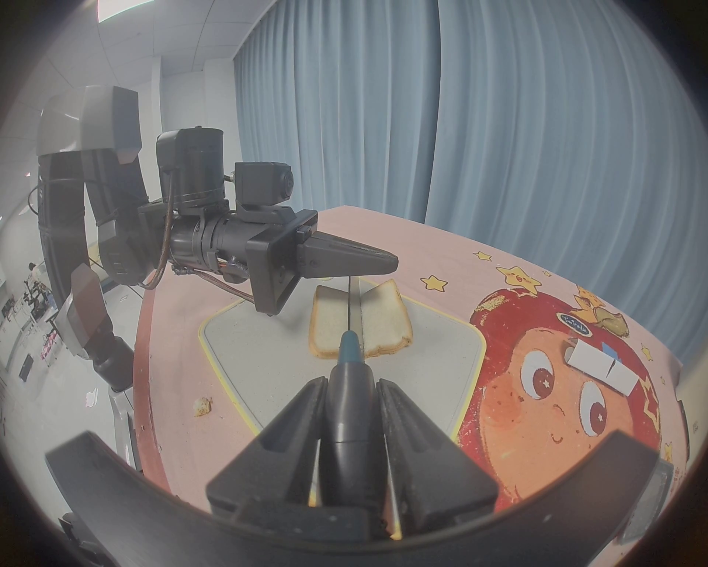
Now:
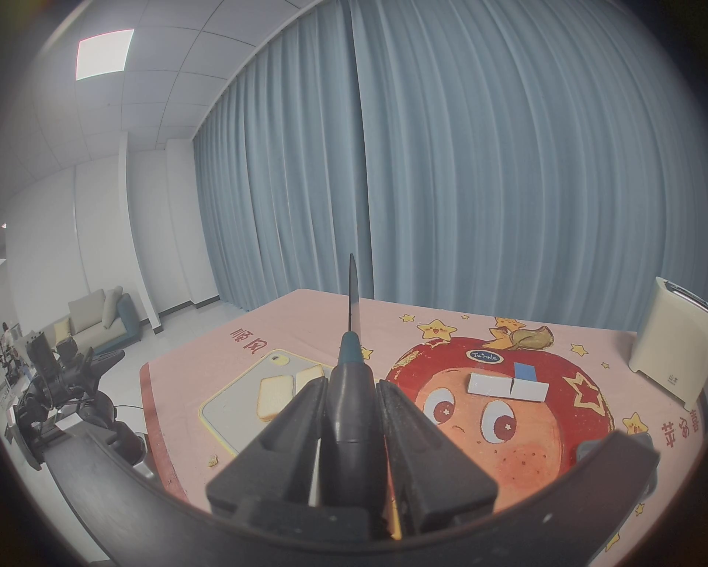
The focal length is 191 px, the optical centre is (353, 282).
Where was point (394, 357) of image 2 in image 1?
[476, 297]
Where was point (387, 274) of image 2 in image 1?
[443, 212]
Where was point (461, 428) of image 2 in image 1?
[561, 408]
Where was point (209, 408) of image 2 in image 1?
[216, 327]
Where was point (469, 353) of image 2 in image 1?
[559, 316]
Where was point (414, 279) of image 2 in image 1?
[473, 225]
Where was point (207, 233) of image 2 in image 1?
[246, 154]
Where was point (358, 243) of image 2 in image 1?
[416, 172]
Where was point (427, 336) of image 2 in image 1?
[511, 282]
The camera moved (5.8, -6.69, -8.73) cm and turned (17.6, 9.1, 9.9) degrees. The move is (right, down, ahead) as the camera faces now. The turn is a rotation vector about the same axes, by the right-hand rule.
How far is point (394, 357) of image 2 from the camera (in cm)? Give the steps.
Match in image 1: (476, 297)
Lens distortion: too large to triangulate
Estimated depth ≈ 32.3 cm
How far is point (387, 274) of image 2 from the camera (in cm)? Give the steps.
Match in image 1: (443, 212)
Lens distortion: too large to triangulate
Estimated depth ≈ 103.4 cm
